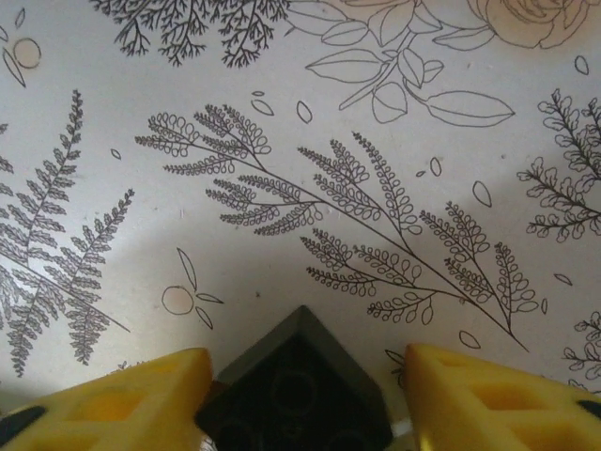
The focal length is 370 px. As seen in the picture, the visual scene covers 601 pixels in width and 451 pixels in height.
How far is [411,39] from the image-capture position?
0.09 meters

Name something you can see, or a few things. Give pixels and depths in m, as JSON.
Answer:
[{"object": "black brick", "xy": [291, 399], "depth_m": 0.077}]

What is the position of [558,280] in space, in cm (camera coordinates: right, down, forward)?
(6.3, 1.4, 9.0)

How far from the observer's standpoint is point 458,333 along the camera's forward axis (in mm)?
92

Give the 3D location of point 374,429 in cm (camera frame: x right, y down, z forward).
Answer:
(1.5, 4.4, 7.8)

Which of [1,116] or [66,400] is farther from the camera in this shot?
[1,116]

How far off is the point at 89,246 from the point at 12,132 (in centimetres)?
3.5

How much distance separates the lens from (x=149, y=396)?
6.8 centimetres

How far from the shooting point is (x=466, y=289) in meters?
0.09

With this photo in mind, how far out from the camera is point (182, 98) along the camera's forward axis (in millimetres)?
91

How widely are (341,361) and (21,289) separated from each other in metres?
0.09

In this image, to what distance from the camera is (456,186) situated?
0.09 meters

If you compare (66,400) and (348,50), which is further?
(348,50)

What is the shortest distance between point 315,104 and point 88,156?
0.06 m

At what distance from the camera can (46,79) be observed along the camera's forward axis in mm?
92

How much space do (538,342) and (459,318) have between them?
0.068 feet

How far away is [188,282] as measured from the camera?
95 millimetres
